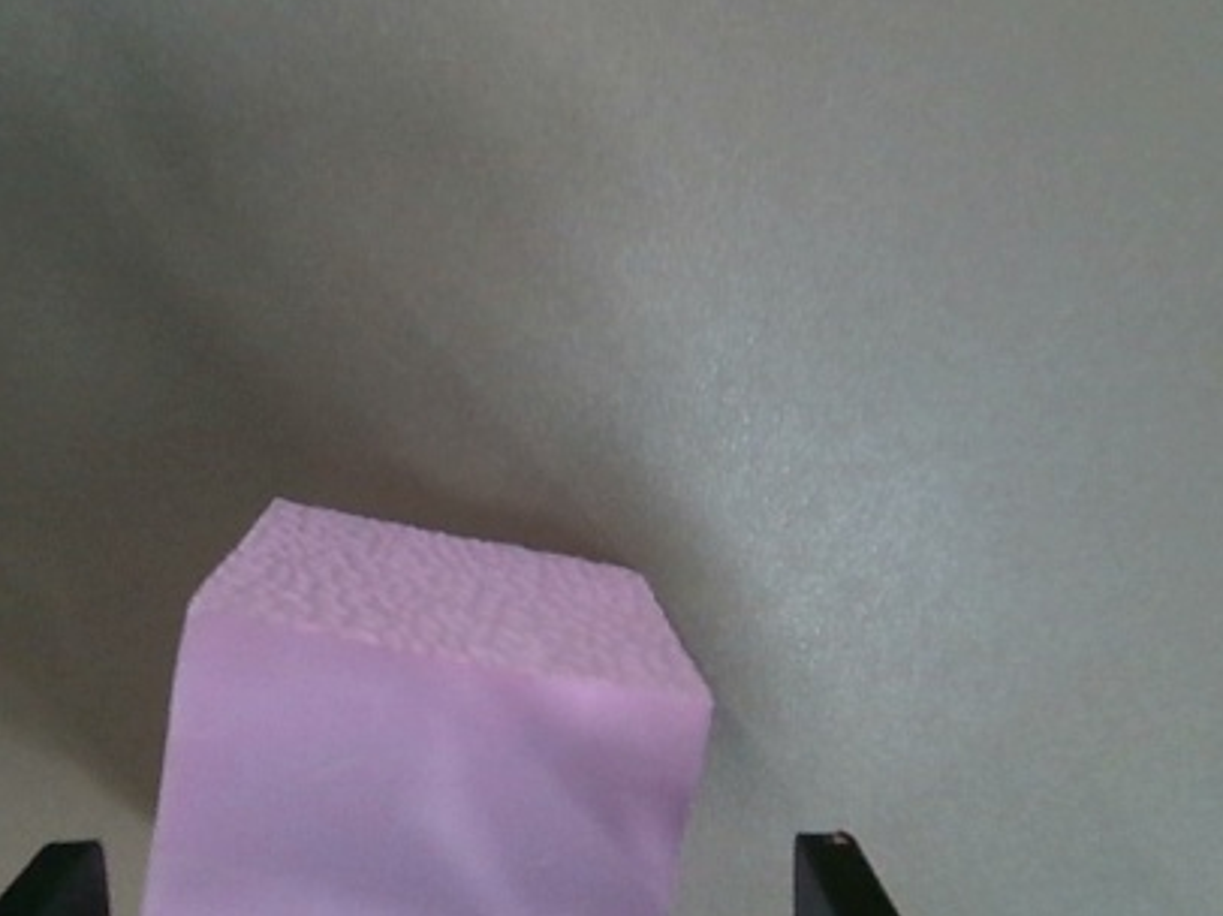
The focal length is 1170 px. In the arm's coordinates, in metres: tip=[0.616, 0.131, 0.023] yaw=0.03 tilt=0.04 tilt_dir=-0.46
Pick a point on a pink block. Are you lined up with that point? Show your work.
Pink block: at (420, 878)
Spot straight below the gripper: (454, 851)
Error right in the picture ≈ -0.003 m
Error up in the picture ≈ 0.013 m (as if seen from straight overhead; perspective puts the point's pixel below the landing spot)
Picture right, in the arm's axes = (cos(yaw), sin(yaw)) = (cos(0.03), sin(0.03)) = (1.000, 0.030)
Picture up, in the arm's axes = (-sin(yaw), cos(yaw)) = (-0.030, 1.000)
Move = error right · picture right + error up · picture up = -0.003 · (1.000, 0.030) + 0.013 · (-0.030, 1.000) = (-0.003, 0.013) m
Target = tip + move = (0.616, 0.131) + (-0.003, 0.013) = (0.613, 0.144) m
Distance to move = √((-0.003)² + 0.013²) = 0.013 m
Lined up (within 0.02 m)? 0.013 < 0.02, so yes
